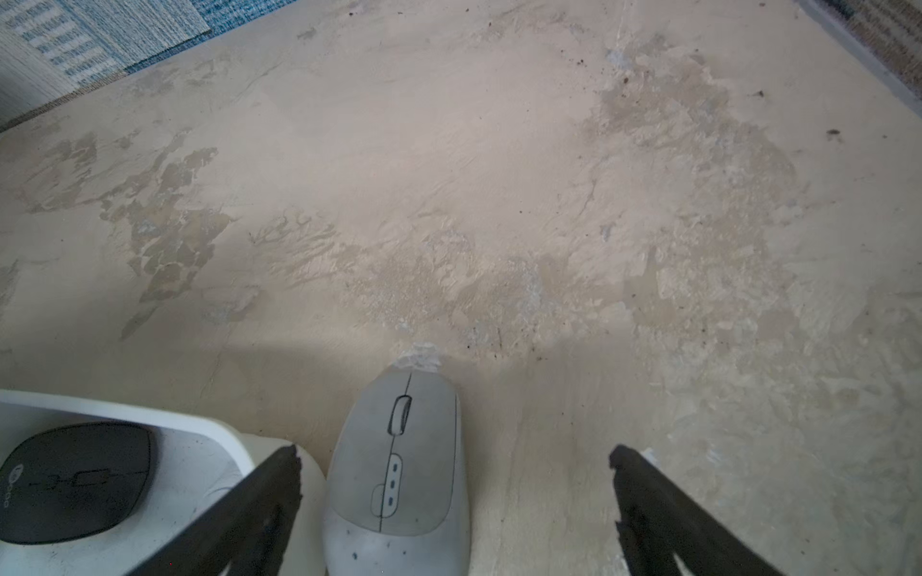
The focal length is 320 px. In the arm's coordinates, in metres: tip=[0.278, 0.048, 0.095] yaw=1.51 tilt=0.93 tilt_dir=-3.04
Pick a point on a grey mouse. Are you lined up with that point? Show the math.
Grey mouse: at (395, 514)
Where the gripper would land, going straight down: (490, 463)
Error right in the image ≈ -0.036 m
Error up in the image ≈ -0.017 m
Image right, in the arm's axes = (cos(yaw), sin(yaw)) = (cos(1.51), sin(1.51)) = (0.061, 0.998)
Image up, in the arm's axes = (-sin(yaw), cos(yaw)) = (-0.998, 0.061)
Move = error right × image right + error up × image up = -0.036 × (0.061, 0.998) + (-0.017) × (-0.998, 0.061) = (0.015, -0.037) m
Goal = tip + move = (0.278, 0.048) + (0.015, -0.037) = (0.293, 0.011) m
Length of the move = √(0.015² + (-0.037)²) = 0.040 m
Lined up (within 0.02 m)? 0.040 ≥ 0.02, so no
